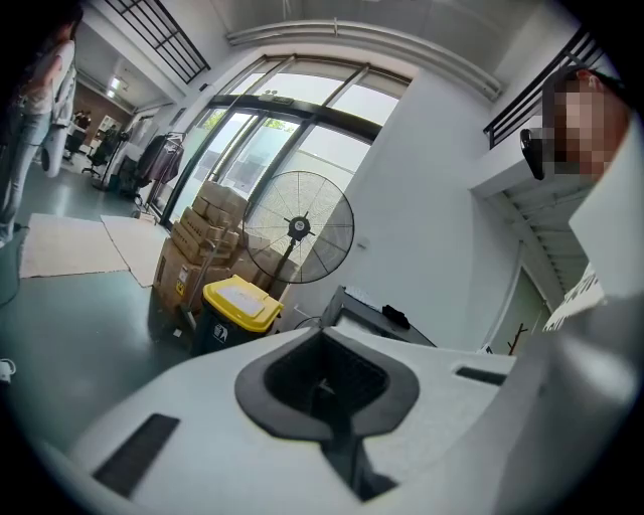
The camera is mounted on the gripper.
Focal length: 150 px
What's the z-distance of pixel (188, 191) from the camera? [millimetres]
Around 1978 mm
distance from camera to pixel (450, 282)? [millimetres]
Around 1215 mm
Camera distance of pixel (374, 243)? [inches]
Around 51.6 in
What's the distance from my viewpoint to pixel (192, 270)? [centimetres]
Around 81.9 cm
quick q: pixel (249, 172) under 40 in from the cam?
Nope
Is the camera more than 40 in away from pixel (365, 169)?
Yep
